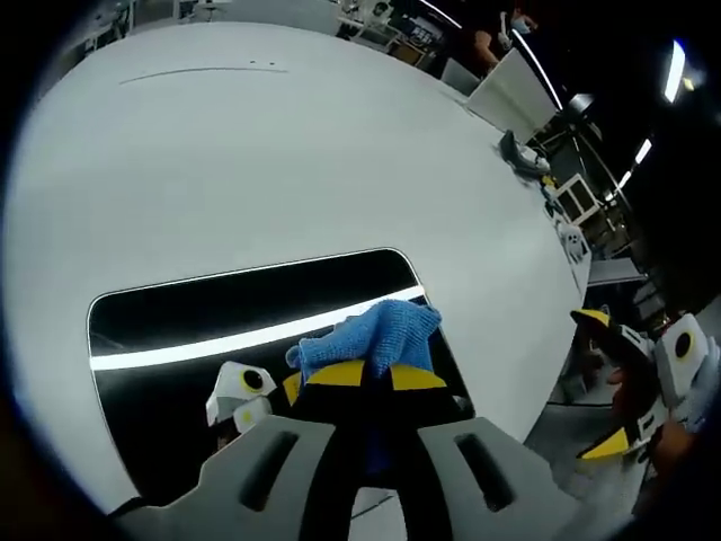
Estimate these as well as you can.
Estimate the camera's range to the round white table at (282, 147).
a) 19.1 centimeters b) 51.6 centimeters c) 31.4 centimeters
a) 19.1 centimeters
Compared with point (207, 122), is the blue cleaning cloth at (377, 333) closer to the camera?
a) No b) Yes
b) Yes
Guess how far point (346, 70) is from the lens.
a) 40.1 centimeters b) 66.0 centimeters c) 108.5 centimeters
a) 40.1 centimeters
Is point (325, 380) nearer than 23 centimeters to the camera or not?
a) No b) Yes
b) Yes
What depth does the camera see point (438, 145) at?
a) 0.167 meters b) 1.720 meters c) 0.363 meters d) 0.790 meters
c) 0.363 meters
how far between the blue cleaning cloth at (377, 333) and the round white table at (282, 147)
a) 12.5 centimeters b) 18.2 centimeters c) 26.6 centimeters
b) 18.2 centimeters
